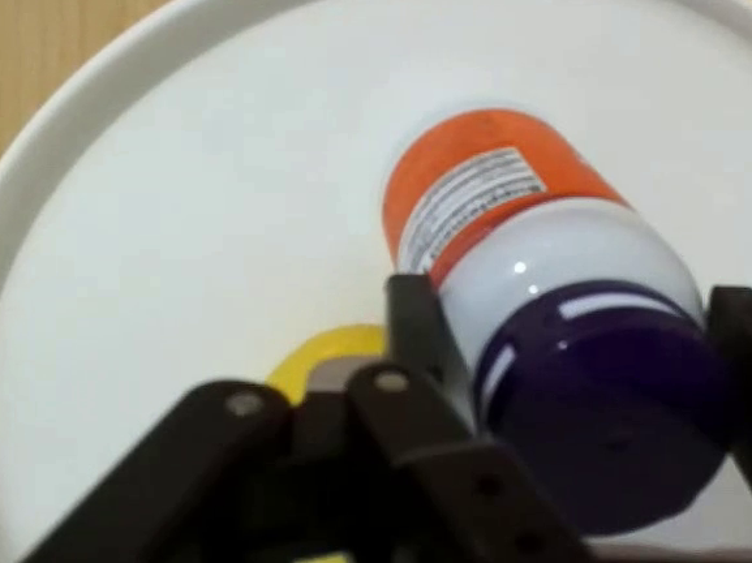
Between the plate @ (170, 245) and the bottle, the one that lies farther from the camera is the plate.
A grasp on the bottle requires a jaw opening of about 4.0 centimeters.
